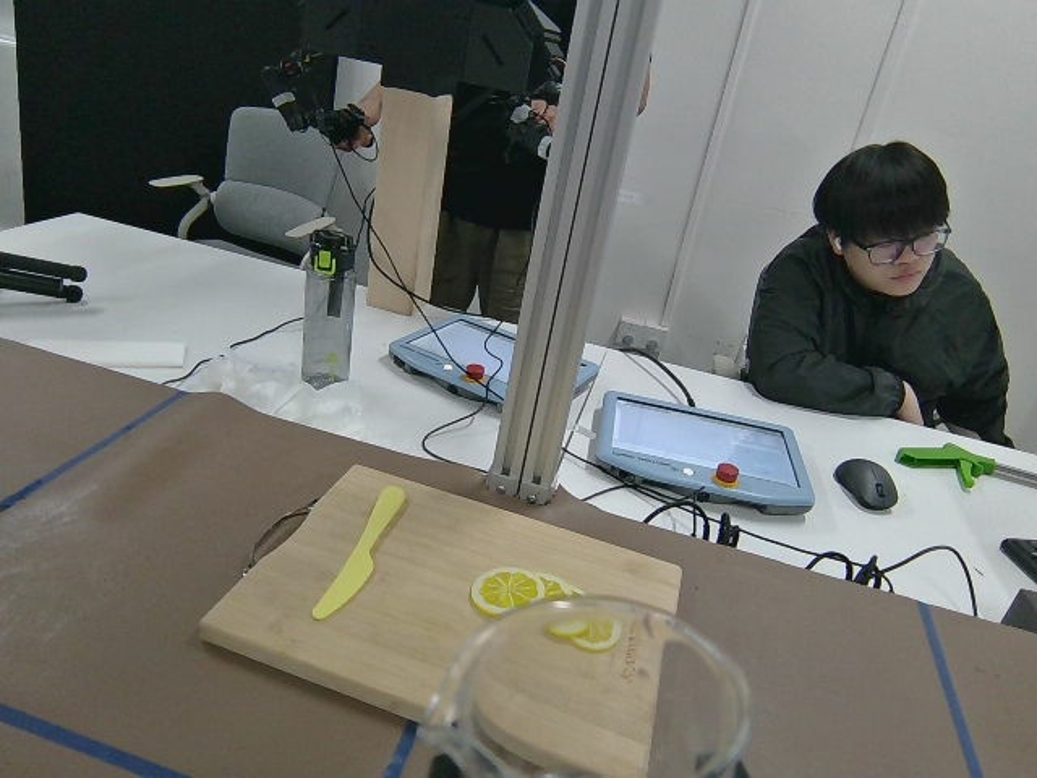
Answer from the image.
Input: I'd like the real length of the bottle, please. (in centimetres)
Output: 22.4
Input: Find the true width of the bottle. (in centimetres)
Output: 6.4
Input: Work out how far the bottle is from the camera's viewpoint. (in centimetres)
Output: 100.3
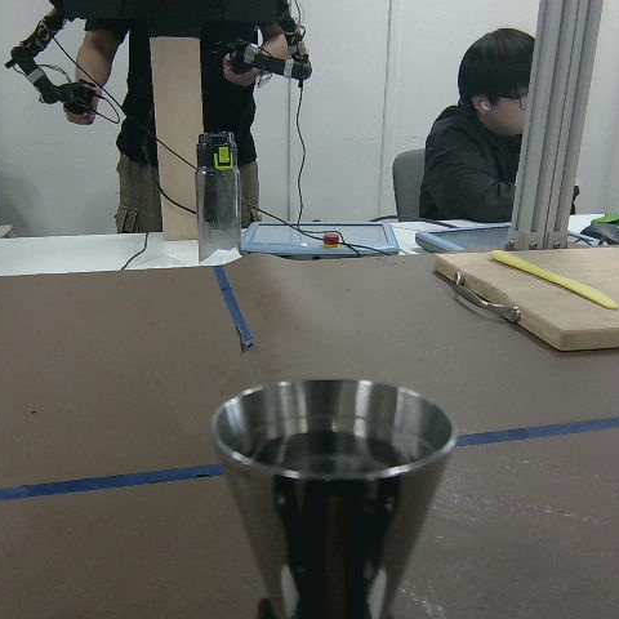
Input: Work out how far the bottle is from the camera's viewpoint. (in centimetres)
Output: 89.6
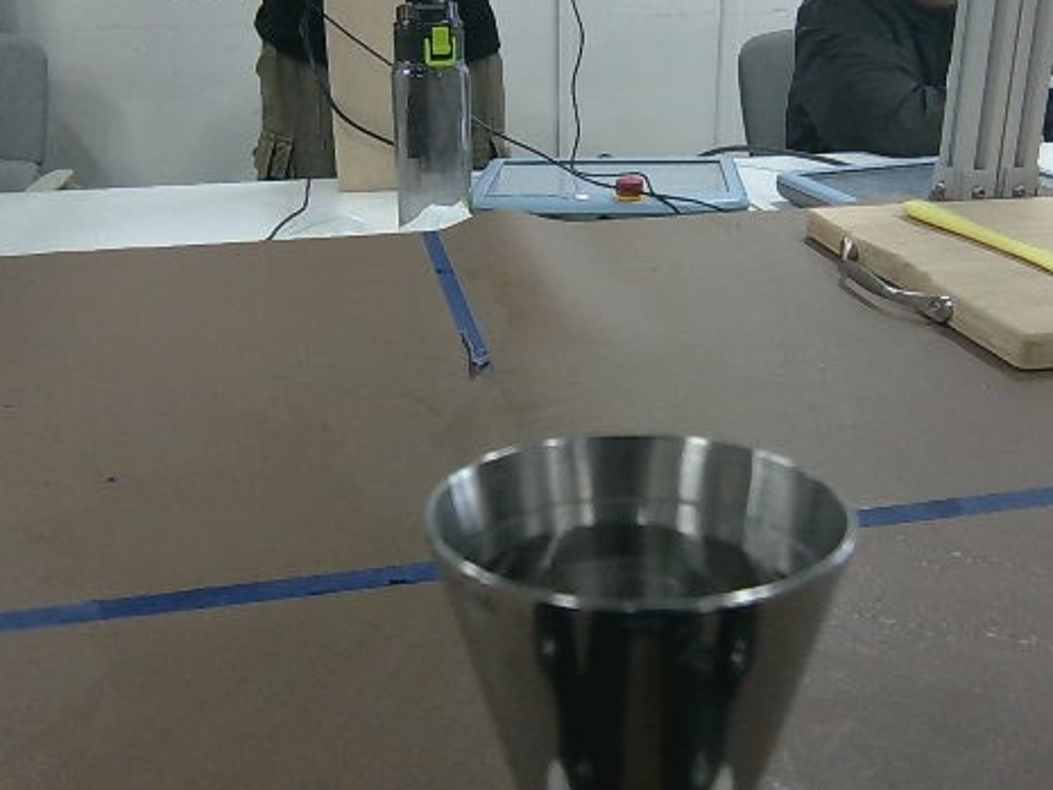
Input: Work out how far the bottle is from the camera's viewpoint. (in centimetres)
Output: 89.9
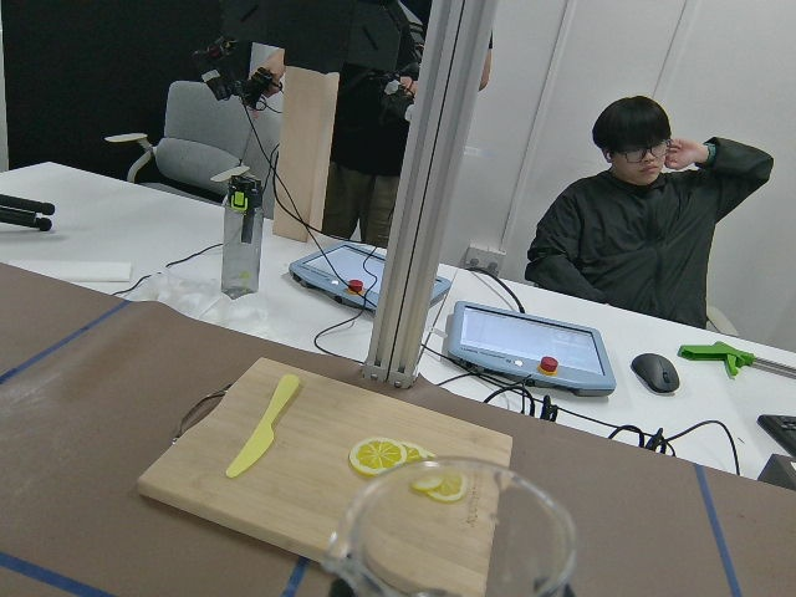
Input: Work out how far the wooden board at pixel (289,503) is from the camera's viewpoint. (in centimetres)
Output: 53.4
